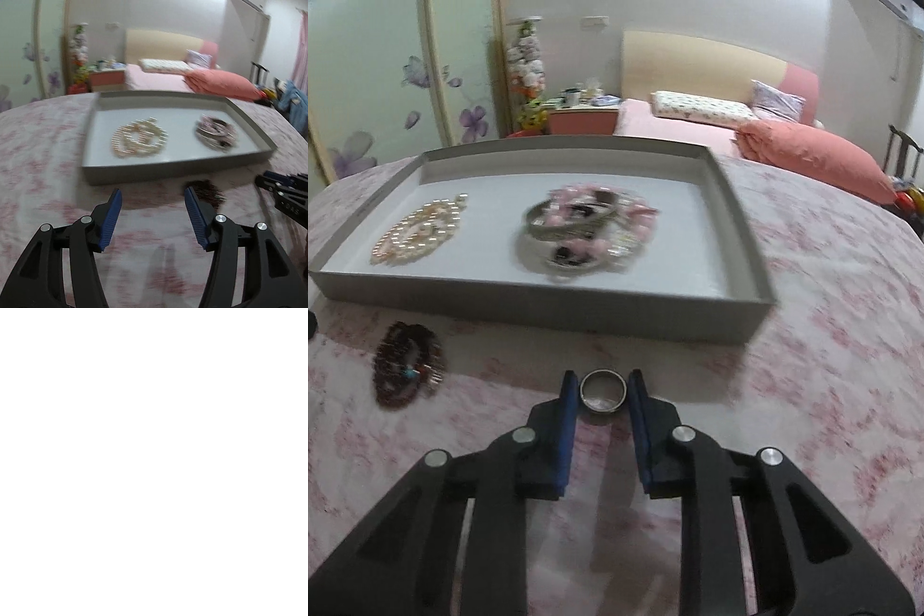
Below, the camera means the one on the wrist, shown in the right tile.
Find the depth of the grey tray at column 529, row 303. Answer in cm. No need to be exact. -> 13 cm.
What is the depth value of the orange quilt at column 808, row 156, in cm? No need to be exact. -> 81 cm.
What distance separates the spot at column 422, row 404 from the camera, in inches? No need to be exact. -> 5 in.
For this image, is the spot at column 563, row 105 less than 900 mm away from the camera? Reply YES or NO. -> NO.
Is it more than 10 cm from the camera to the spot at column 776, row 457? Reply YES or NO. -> NO.
